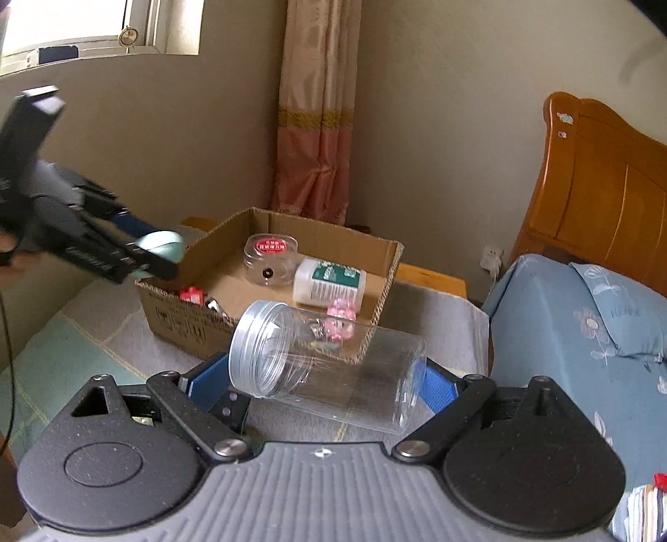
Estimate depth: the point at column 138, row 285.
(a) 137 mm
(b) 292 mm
b
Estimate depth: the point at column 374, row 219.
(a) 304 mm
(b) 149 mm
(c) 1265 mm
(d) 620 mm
c
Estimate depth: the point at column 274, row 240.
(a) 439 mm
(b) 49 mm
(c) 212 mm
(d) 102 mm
a
